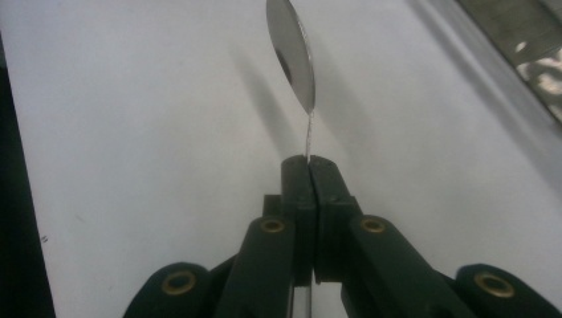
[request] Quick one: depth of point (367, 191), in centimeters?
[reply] 13.5 cm
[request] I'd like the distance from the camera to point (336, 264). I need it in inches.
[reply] 3.0 in
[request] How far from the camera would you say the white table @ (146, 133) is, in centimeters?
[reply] 14.5 cm
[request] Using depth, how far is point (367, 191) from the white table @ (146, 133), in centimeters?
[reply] 11.3 cm
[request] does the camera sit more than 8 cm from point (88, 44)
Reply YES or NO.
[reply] YES
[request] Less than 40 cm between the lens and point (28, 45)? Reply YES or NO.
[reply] YES
